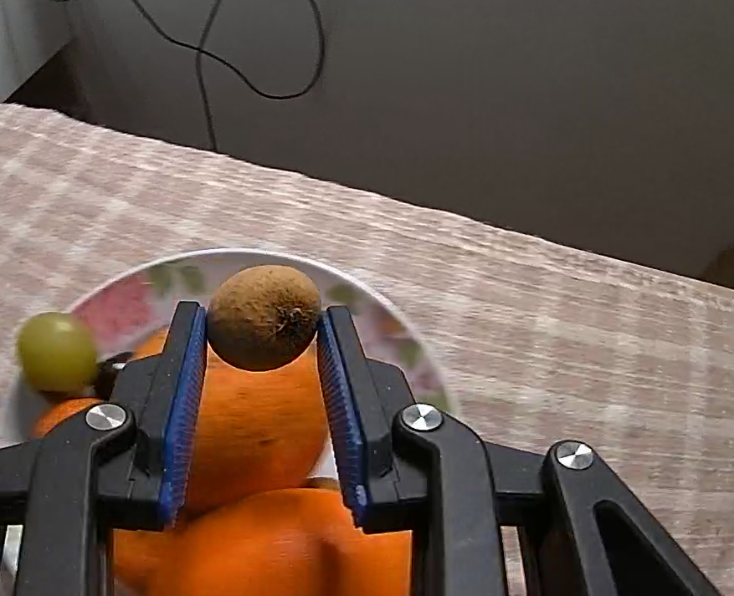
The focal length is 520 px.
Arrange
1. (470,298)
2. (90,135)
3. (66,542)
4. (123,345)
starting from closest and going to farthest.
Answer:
1. (66,542)
2. (123,345)
3. (470,298)
4. (90,135)

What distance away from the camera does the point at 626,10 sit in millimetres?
387

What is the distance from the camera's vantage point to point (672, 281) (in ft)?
0.85

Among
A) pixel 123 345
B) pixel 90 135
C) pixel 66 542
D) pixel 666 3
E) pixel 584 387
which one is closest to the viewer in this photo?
pixel 66 542

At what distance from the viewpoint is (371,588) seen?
11.2 centimetres

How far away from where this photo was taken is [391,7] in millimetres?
453

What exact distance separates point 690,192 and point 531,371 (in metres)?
0.47

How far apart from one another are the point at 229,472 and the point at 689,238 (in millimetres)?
659

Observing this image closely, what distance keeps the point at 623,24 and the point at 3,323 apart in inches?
21.54

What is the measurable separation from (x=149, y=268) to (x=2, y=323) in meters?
0.10

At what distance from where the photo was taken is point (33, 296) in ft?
0.77

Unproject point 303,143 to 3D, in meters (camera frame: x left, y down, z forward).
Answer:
(0.079, -0.196, 0.632)

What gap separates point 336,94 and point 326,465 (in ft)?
1.55

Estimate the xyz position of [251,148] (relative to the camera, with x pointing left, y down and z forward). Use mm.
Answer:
(153, -200, 657)

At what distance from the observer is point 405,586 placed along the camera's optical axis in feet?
0.38

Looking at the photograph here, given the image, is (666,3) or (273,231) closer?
(273,231)

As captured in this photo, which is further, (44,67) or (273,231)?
(44,67)

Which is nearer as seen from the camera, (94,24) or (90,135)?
(90,135)

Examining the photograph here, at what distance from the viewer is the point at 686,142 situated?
0.48m

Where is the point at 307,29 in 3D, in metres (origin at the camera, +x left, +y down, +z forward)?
(0.056, -0.284, 0.494)

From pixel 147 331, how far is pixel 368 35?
0.41m

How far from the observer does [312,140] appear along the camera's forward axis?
62.7 centimetres

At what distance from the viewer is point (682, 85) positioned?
43.0cm
